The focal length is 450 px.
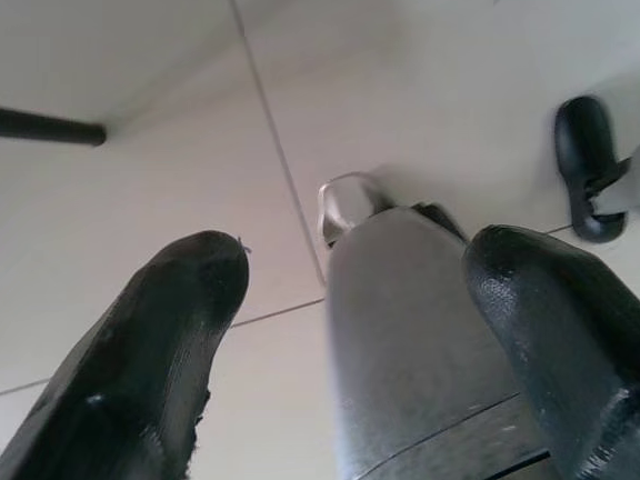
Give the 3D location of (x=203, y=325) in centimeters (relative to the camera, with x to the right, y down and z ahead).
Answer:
(-2.1, 1.5, 8.0)

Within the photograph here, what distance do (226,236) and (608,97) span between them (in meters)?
0.676

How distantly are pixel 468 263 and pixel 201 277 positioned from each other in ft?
0.192

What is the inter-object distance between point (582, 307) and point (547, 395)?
16mm

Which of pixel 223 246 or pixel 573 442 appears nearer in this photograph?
pixel 573 442

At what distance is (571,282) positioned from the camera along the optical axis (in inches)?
2.77

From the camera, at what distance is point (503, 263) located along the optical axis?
8.7cm

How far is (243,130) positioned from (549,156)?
426mm

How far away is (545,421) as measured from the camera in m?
0.073

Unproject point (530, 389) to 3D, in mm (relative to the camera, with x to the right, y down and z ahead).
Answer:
(36, 26, 77)

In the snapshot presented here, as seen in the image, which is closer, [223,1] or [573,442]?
[573,442]

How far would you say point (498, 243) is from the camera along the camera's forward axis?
9.2 centimetres

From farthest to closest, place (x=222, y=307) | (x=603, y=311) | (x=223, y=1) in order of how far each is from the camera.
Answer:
(x=223, y=1) > (x=222, y=307) > (x=603, y=311)

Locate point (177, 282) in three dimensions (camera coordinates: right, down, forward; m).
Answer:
(-0.025, 0.007, 0.077)

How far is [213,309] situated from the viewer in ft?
0.278

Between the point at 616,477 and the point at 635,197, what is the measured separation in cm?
57.3

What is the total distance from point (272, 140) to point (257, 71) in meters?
0.096

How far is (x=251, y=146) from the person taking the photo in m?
0.627

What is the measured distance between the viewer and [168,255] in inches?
3.36

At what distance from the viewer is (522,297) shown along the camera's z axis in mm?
80

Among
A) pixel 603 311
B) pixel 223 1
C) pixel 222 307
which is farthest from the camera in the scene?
pixel 223 1

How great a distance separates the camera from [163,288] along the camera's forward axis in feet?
0.245

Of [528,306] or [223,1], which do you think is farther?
[223,1]
